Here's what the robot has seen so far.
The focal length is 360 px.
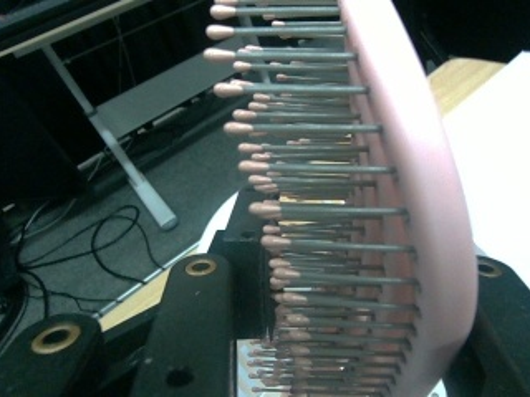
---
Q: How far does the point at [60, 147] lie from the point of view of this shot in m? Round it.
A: around 1.4m
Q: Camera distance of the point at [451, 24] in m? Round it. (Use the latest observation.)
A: around 1.2m
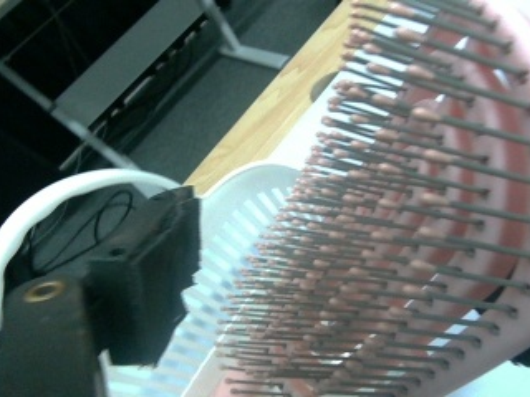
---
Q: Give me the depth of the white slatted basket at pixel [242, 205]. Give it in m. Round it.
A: around 0.2m
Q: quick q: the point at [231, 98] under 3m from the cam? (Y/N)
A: Y
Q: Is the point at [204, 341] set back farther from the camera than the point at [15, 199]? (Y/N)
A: N
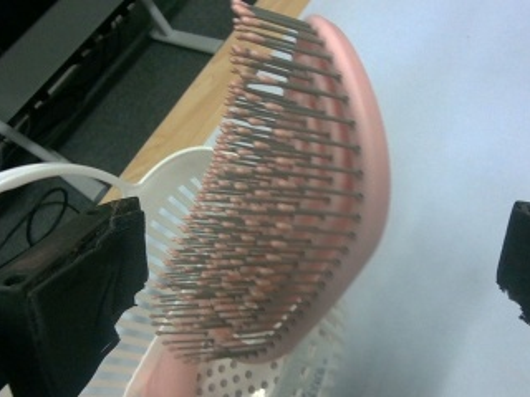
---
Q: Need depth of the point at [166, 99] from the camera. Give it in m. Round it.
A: around 1.5m
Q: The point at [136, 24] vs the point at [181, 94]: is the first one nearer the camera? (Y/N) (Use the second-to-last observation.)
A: Y
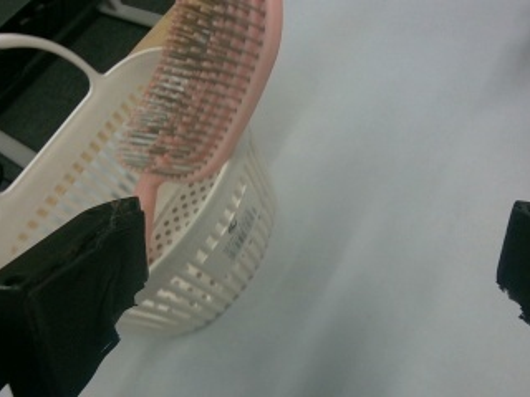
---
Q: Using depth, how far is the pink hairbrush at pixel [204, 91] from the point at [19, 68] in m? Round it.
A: around 2.0m
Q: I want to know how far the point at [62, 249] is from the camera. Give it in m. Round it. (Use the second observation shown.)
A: around 1.6m
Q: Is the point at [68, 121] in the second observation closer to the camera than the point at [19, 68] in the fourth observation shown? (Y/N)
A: Y
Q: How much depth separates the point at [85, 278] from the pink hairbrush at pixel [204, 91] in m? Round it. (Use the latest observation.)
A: around 0.1m
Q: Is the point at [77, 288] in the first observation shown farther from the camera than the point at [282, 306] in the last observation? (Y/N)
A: Y
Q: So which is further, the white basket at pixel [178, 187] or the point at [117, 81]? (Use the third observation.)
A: the point at [117, 81]
